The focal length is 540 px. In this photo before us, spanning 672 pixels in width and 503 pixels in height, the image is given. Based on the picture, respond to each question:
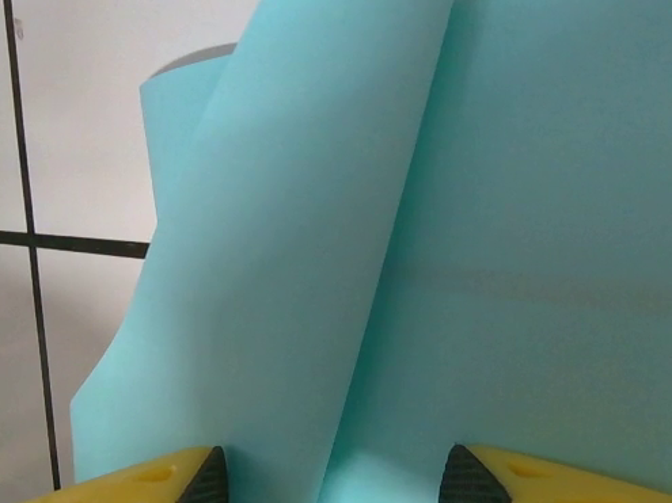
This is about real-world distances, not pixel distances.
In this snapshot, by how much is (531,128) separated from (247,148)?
5.2 centimetres

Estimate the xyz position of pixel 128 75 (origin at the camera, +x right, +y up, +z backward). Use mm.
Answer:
(-46, 39, -120)

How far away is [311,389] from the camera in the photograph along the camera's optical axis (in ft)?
0.336

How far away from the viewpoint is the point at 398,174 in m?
0.088

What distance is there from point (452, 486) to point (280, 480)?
0.036 meters

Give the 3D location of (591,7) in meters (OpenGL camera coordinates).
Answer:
(0.034, 0.032, -0.073)

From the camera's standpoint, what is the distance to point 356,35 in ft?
0.296

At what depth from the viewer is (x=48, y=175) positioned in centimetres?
14.1

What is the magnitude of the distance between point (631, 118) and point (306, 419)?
0.075 m

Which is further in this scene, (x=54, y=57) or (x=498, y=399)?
(x=54, y=57)

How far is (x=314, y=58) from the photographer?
0.311 ft

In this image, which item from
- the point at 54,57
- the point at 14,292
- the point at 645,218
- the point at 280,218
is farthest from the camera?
the point at 14,292

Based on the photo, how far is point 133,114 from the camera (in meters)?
0.121

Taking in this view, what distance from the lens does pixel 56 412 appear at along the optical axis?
155 millimetres

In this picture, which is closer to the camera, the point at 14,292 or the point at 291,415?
the point at 291,415

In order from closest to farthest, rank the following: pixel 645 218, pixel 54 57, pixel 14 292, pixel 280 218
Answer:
pixel 645 218
pixel 280 218
pixel 54 57
pixel 14 292

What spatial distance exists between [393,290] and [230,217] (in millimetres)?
37

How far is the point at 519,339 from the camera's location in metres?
0.082

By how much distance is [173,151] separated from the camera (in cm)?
11.6

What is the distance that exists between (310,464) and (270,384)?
1.8 cm

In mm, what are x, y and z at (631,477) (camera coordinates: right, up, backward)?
(43, -33, -76)

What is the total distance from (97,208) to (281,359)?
64 millimetres

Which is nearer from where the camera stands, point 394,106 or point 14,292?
point 394,106
